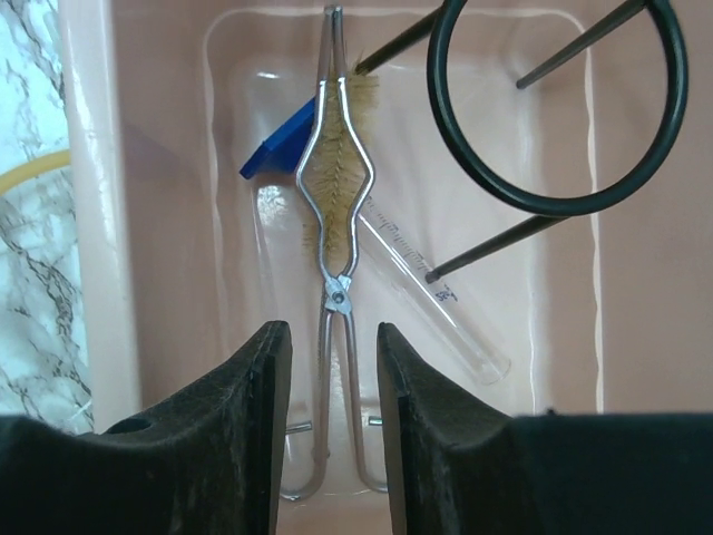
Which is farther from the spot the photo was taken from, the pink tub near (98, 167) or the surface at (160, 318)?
surface at (160, 318)
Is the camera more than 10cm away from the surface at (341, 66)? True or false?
true
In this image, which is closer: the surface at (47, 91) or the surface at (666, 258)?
surface at (666, 258)
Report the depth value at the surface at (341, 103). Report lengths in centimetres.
19.7
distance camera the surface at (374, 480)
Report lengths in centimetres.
26.4
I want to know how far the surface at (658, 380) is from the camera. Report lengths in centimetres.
20.5
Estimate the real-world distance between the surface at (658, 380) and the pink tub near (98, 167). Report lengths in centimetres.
22.2
